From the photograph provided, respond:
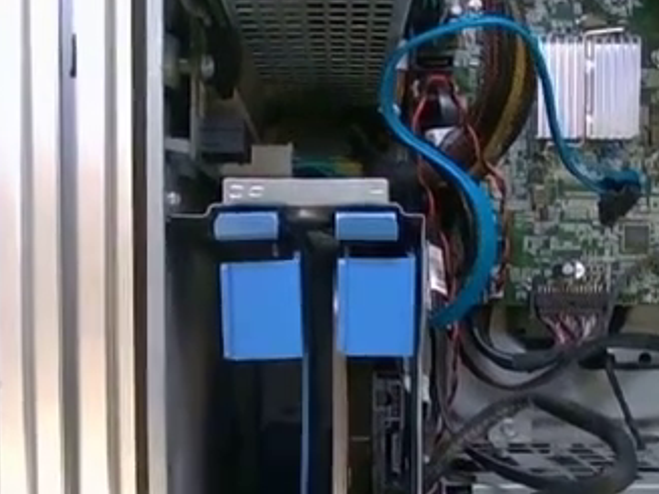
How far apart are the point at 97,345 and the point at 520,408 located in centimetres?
19.3

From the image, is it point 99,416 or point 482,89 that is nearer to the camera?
point 482,89

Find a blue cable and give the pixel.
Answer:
(444, 158)

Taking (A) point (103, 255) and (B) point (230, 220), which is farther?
(A) point (103, 255)

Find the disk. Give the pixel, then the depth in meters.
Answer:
(387, 448), 0.214 meters

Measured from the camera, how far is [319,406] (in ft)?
0.767

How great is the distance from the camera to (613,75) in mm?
349

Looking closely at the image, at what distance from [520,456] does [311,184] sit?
170 mm

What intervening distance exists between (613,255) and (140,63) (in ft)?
0.753

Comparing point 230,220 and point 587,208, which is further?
point 587,208

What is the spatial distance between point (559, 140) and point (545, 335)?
87 millimetres

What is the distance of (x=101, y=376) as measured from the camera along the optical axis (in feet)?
1.188

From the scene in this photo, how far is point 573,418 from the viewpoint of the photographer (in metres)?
0.342

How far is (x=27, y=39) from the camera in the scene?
37.6cm

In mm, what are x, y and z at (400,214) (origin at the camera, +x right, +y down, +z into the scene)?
(19, -8, 214)

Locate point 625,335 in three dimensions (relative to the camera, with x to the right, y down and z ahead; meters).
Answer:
(0.129, 0.039, 0.344)

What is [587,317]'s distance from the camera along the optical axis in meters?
0.345

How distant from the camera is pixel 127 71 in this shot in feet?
1.233

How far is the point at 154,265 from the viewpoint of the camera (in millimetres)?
203
